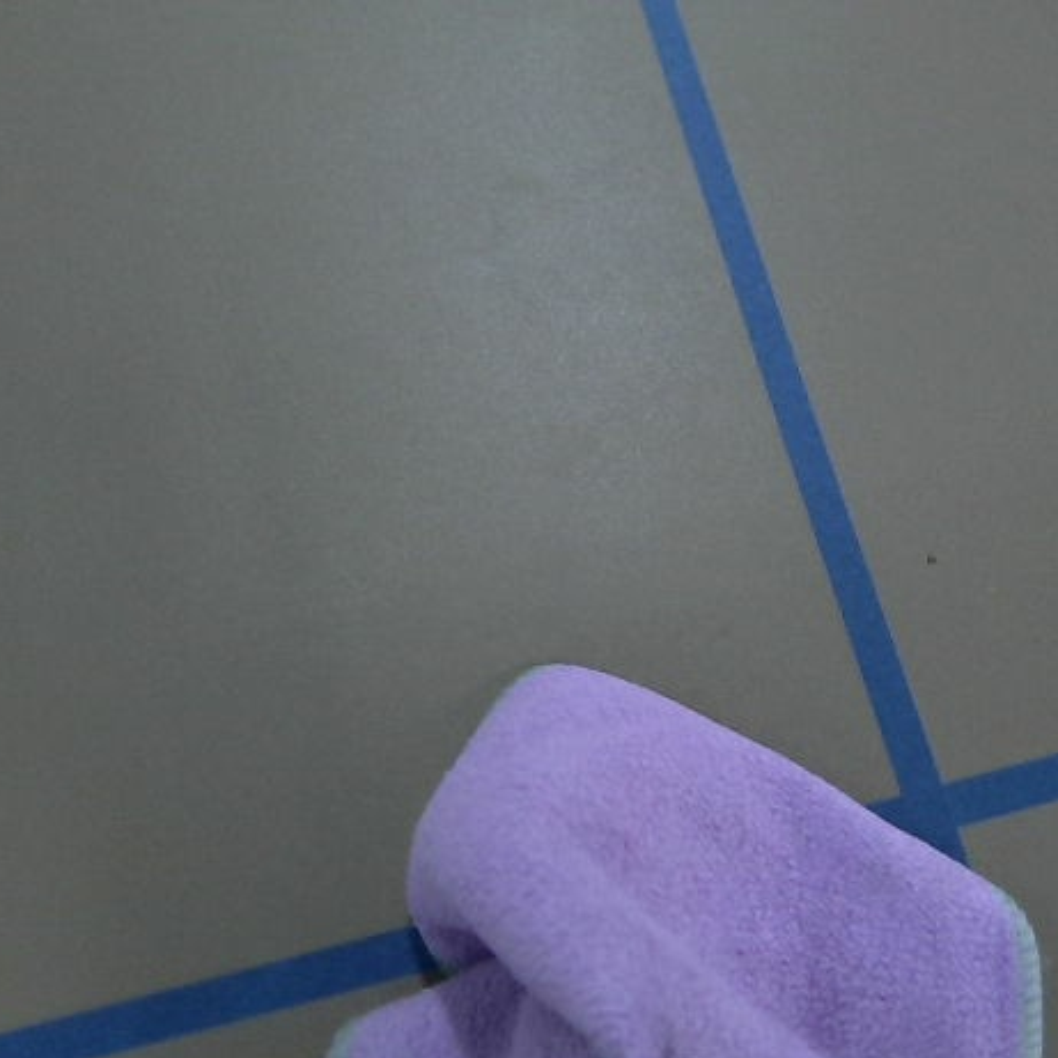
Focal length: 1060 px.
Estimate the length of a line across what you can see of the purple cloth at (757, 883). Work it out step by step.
Actual span ≈ 12.0 cm
Edges: (409, 883), (985, 883)
Span in pixels = 985 - 409 = 576 px
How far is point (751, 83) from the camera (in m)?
0.303
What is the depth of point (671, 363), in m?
0.276
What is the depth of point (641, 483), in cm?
26.6
